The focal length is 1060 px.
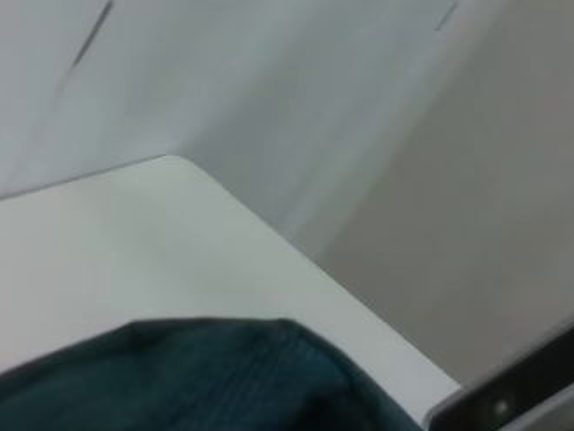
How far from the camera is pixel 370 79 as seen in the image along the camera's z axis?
120.5 cm

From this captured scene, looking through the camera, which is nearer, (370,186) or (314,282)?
(314,282)

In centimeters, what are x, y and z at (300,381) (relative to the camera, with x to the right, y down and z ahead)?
(0.4, 4.5, 29.1)

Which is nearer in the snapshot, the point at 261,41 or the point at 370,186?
the point at 261,41

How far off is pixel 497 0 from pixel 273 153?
0.568 meters

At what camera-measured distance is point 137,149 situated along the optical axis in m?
0.771

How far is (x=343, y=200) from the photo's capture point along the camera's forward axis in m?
1.631

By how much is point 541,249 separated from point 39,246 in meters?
1.192

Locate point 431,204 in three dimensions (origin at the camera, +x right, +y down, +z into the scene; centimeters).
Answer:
(23.5, -1.9, 173.7)

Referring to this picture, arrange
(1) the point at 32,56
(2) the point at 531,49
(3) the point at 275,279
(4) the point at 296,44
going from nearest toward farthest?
(1) the point at 32,56, (3) the point at 275,279, (4) the point at 296,44, (2) the point at 531,49

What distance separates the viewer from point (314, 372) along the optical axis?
29.4 centimetres

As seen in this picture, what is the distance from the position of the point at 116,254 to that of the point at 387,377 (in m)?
0.216

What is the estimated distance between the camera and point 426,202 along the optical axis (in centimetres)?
174.0

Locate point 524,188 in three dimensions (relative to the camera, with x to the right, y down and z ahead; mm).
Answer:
(371, -43, 1680)

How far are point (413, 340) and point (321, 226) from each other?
30.6 centimetres

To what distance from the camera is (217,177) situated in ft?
3.262

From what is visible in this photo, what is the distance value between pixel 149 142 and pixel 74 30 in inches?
8.61

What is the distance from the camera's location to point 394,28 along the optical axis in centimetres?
113.0

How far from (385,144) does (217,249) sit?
2.838ft

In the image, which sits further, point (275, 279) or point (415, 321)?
point (415, 321)

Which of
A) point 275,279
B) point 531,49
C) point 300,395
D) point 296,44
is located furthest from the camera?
point 531,49

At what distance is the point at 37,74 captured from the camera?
572 mm

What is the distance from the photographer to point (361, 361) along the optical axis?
2.480 ft
